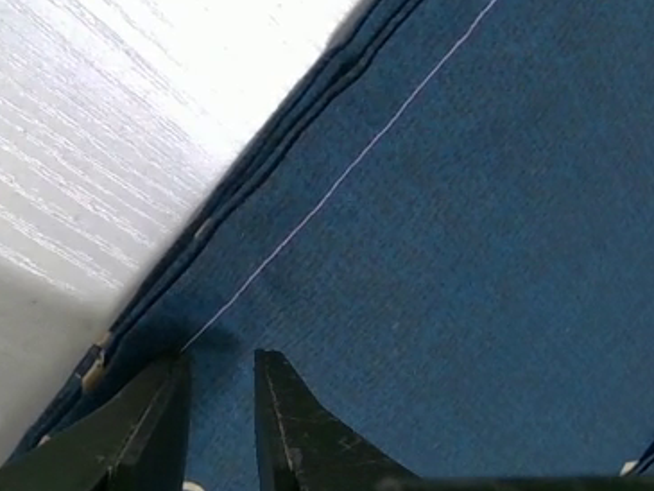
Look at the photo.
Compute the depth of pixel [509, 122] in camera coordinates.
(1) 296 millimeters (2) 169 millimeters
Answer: (2)
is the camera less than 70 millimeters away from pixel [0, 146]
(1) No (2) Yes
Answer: (1)
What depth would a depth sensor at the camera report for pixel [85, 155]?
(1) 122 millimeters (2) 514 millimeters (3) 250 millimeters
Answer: (1)
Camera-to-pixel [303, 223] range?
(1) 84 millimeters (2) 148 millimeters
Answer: (2)
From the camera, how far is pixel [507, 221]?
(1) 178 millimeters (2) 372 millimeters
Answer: (1)
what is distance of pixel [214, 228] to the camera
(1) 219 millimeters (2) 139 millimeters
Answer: (2)
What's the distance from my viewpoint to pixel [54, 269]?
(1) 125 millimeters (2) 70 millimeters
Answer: (1)
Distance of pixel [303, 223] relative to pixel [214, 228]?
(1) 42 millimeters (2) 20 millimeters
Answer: (2)
